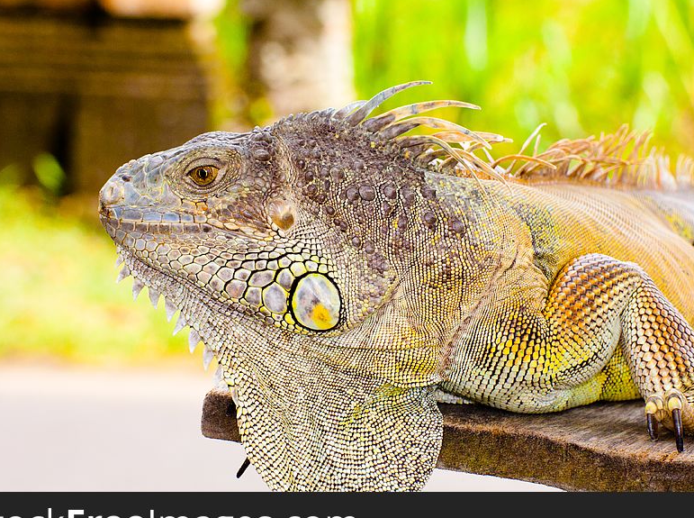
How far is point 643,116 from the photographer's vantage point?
8.27m

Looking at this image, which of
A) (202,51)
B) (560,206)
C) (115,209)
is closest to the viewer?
(115,209)

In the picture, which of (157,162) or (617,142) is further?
(617,142)

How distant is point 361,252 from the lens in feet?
7.17

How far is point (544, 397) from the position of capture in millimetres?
2439

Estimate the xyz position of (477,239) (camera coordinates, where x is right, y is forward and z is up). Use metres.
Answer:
(0.30, 2.32, 0.04)

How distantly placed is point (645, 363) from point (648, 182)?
1118 mm

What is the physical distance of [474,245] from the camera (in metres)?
2.31

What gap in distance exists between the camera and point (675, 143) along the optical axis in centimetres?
845

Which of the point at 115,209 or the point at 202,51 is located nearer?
the point at 115,209

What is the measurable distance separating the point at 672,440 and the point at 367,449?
0.68m

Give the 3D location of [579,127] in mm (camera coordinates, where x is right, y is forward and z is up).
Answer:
(1941, 8544, 1099)

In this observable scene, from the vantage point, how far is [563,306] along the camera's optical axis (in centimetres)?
237

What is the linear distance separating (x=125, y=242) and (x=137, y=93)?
682cm

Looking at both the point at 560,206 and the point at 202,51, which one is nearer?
the point at 560,206

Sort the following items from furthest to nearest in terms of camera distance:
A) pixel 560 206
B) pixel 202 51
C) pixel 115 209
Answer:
pixel 202 51, pixel 560 206, pixel 115 209

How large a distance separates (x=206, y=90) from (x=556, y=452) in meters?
6.95

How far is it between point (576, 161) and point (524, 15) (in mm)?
6149

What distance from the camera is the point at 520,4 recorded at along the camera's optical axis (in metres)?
8.91

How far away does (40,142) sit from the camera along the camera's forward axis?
30.0 ft

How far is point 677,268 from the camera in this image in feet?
9.22

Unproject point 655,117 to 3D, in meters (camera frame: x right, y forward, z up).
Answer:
(2.49, 8.24, 1.14)

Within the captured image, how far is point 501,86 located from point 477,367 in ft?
21.9
